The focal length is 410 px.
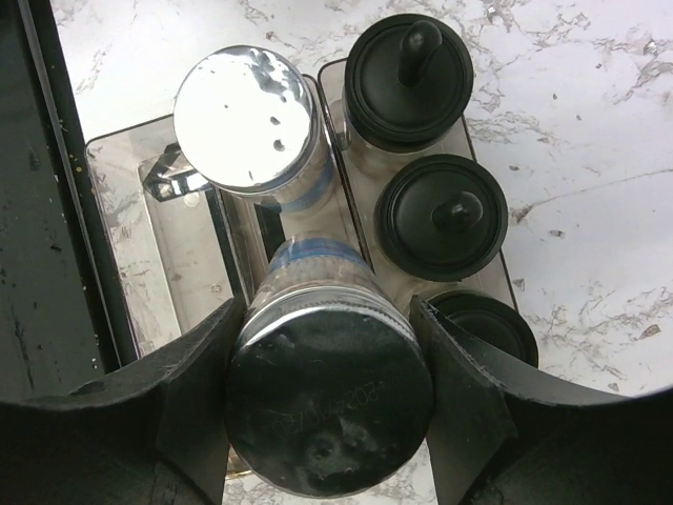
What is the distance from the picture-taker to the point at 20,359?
1.067 ft

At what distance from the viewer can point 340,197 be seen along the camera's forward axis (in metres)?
0.309

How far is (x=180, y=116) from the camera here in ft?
0.535

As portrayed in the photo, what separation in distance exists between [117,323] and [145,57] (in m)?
0.212

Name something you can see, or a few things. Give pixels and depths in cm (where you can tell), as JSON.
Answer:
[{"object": "clear rack", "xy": [127, 169]}, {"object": "silver-capped bottle", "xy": [328, 411], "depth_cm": 10.7}]

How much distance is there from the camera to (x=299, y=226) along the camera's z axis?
312 millimetres

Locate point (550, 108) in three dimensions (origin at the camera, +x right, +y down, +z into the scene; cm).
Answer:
(15.9, -10.6, 29.9)

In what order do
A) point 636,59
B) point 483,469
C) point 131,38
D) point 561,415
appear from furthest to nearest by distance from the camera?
1. point 131,38
2. point 636,59
3. point 483,469
4. point 561,415

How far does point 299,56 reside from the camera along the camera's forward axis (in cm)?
31.1

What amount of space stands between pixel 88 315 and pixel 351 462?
0.965 ft

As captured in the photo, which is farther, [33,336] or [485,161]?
[33,336]

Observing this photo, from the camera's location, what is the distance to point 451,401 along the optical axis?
0.099 m

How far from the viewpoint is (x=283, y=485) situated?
0.363ft

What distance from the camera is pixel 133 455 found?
6.4 centimetres

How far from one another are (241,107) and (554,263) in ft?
0.826

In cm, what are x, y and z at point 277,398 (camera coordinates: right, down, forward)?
(-1.5, 3.8, 10.6)

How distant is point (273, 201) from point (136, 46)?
0.213m

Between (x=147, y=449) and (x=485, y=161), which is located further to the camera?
(x=485, y=161)
